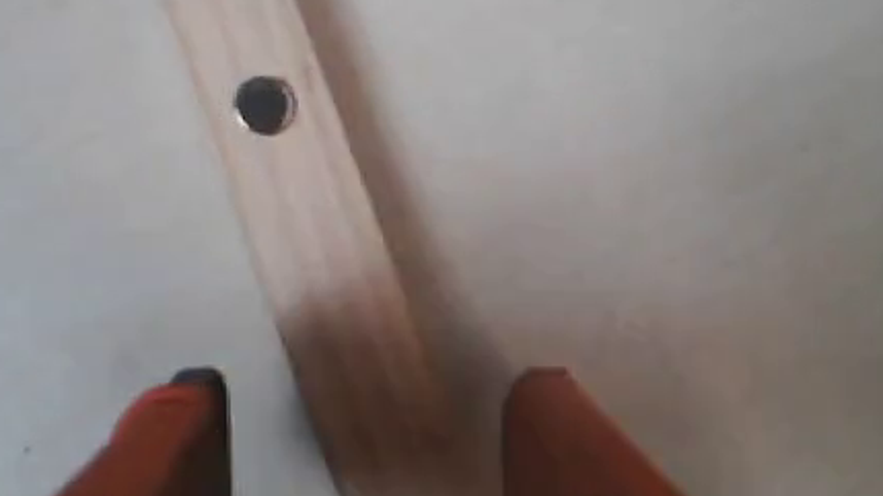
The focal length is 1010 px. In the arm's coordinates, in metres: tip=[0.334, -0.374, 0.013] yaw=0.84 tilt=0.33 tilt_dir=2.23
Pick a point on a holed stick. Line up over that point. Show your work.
Holed stick: at (328, 322)
Spot straight below the gripper: (370, 420)
Error right in the picture ~ -0.006 m
Error up in the picture ~ 0.012 m
Picture right, in the arm's axes = (cos(yaw), sin(yaw)) = (cos(0.84), sin(0.84)) = (0.667, 0.745)
Picture up, in the arm's axes = (-sin(yaw), cos(yaw)) = (-0.745, 0.667)
Move = error right * picture right + error up * picture up = -0.006 * (0.667, 0.745) + 0.012 * (-0.745, 0.667) = (-0.013, 0.004) m
New position = tip + move = (0.334, -0.374) + (-0.013, 0.004) = (0.321, -0.370) m
Length of the move = sqrt((-0.013)**2 + 0.004**2) = 0.014 m
Lined up before the move (within 0.02 m)? 0.014 < 0.02, so yes
